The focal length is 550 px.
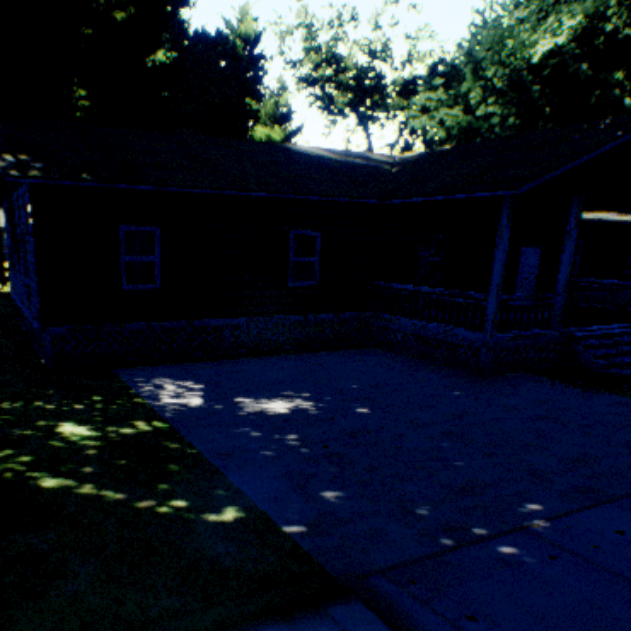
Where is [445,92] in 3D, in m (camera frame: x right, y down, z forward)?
(9.98, -17.27, 48.89)

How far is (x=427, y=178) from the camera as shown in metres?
17.6

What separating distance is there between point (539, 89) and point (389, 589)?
4222 centimetres

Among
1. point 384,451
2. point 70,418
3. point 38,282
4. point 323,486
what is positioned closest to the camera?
point 323,486

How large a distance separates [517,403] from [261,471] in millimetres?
6776

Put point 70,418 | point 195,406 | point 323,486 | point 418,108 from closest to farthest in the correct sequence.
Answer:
point 323,486 → point 70,418 → point 195,406 → point 418,108

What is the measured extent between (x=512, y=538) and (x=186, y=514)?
12.6 feet

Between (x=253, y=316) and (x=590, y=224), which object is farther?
(x=590, y=224)

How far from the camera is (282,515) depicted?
6.42 m

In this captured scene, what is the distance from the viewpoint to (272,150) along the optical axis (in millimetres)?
20012

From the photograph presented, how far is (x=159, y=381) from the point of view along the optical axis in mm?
12531

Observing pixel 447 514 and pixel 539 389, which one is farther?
pixel 539 389

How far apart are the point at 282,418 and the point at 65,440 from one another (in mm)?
3936

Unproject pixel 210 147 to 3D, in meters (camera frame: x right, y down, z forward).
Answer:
(-3.49, -5.24, 18.31)

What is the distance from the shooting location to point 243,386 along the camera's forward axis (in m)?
12.5

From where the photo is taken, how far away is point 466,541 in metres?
6.16

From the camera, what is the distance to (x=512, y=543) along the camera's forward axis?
6186 millimetres

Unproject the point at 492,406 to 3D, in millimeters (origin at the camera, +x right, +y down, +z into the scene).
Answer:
(3629, 2002, 11824)

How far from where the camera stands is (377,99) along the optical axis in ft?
178

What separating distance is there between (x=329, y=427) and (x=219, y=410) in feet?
7.46

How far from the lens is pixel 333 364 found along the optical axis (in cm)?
1530

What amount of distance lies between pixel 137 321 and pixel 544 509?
35.5ft

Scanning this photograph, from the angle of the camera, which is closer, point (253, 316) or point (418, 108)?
point (253, 316)
